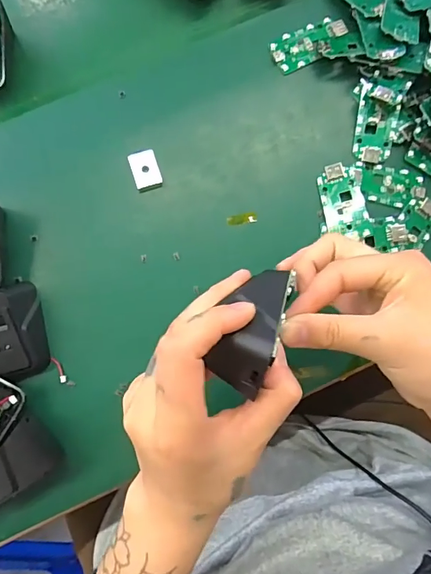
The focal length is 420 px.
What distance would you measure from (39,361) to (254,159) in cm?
22.8

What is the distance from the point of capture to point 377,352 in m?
0.22

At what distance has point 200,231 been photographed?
335 millimetres

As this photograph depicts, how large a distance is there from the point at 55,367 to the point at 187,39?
29.2 cm

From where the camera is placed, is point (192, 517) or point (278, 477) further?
point (278, 477)

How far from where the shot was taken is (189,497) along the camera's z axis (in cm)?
21.1

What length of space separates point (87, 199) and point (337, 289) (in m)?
0.21

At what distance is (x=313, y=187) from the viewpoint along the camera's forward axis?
13.41 inches

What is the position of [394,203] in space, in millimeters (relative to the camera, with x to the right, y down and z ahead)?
(144, -67, 342)

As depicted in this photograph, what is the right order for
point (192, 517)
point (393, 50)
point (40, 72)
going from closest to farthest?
1. point (192, 517)
2. point (393, 50)
3. point (40, 72)

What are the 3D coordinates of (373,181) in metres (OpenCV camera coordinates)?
(0.128, -0.085, 0.343)

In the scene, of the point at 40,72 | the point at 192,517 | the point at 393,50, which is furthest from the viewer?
the point at 40,72

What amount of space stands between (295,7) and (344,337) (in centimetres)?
29.9

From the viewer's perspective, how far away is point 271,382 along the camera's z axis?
21.5 cm

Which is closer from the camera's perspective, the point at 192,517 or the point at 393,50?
the point at 192,517

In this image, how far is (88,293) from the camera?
32.9 cm

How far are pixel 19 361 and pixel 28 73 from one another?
0.787ft

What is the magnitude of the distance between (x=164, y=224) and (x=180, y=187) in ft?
0.11

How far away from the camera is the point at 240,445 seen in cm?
21.1

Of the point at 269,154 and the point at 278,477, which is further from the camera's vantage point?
the point at 278,477

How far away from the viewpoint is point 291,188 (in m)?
0.34

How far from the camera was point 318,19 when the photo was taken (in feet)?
1.17

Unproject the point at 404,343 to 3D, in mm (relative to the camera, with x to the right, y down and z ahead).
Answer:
(97, 29, 217)
